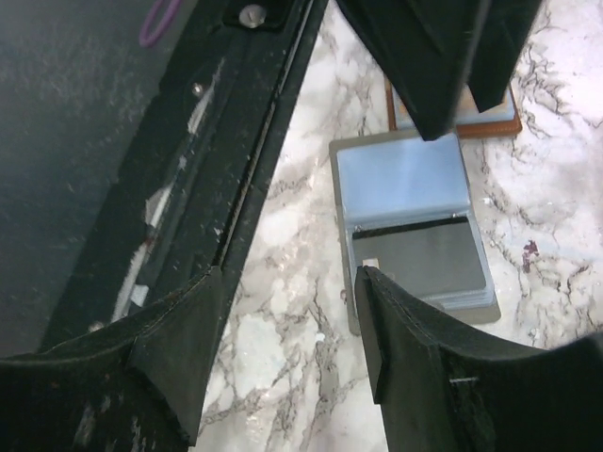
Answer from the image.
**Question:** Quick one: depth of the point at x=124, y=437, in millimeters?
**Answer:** 74 mm.

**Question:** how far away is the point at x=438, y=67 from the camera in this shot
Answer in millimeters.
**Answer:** 148 mm.

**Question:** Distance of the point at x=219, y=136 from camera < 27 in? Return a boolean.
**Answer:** True

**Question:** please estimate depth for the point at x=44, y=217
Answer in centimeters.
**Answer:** 34.5 cm.

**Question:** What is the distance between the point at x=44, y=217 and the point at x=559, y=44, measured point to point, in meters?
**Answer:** 0.496 m.

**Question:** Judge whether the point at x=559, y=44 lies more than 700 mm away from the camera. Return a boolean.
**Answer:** False

